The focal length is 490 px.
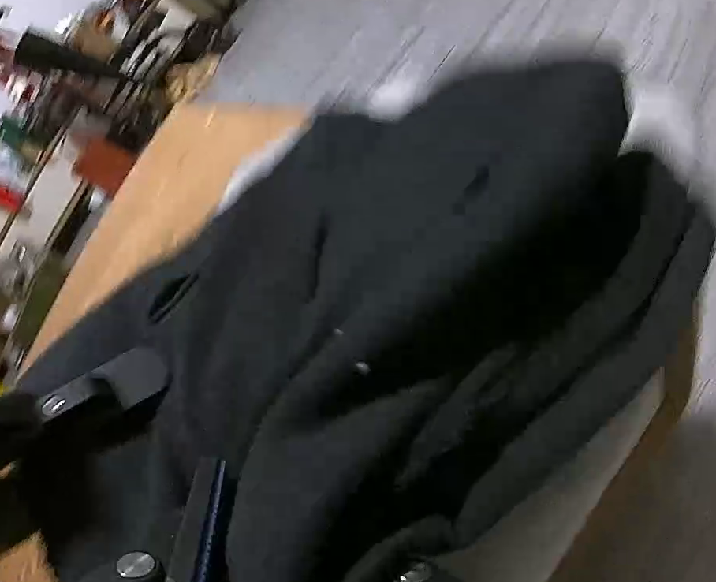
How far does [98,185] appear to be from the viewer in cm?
184.8

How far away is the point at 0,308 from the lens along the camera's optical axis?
5.898 ft

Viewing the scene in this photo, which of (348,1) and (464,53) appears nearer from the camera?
(464,53)

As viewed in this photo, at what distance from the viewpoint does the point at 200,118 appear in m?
0.538

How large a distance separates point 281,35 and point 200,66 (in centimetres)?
45.1

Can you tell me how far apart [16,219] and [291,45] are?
147.4 centimetres

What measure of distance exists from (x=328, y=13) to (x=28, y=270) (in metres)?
1.638

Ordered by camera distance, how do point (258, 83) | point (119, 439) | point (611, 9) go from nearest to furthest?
point (119, 439) < point (611, 9) < point (258, 83)

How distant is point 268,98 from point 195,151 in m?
1.021

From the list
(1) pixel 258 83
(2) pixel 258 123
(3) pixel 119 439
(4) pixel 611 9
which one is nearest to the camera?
(3) pixel 119 439

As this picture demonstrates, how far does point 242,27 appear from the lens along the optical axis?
1.940 meters

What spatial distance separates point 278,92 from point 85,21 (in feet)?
3.895

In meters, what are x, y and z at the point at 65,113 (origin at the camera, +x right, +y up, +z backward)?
(-1.135, 0.761, -1.617)

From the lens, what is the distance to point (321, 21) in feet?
4.772

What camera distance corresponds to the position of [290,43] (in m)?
1.512

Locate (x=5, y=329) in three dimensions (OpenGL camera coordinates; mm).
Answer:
(-1633, -146, -1832)

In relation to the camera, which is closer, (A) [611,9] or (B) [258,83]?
(A) [611,9]

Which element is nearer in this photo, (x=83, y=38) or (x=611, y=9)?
(x=611, y=9)

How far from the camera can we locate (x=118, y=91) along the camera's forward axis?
172.9 centimetres

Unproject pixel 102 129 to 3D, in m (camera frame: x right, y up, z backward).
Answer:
(-1.053, 0.724, -1.796)

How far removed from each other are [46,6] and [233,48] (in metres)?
1.113

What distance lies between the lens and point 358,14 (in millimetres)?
1317

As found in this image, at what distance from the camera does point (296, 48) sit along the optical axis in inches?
57.77
